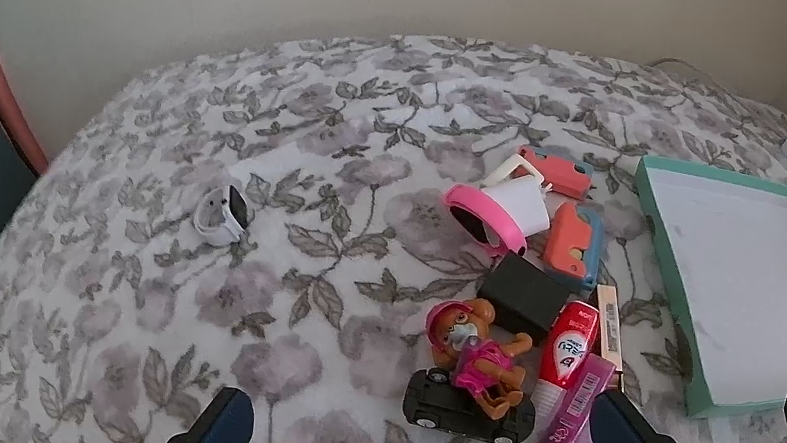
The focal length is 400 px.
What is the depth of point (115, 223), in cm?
35.1
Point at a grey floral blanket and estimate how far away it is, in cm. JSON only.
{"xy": [304, 299], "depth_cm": 28.3}
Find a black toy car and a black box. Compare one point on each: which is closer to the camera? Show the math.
Black toy car: at (459, 412), depth ≈ 20.7 cm
Black box: at (524, 296), depth ≈ 24.5 cm
Comparison: 20.7 < 24.5
Answer: black toy car
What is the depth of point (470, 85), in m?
0.42
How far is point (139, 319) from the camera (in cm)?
28.0
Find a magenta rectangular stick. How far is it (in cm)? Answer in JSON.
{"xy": [566, 419], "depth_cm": 20.7}
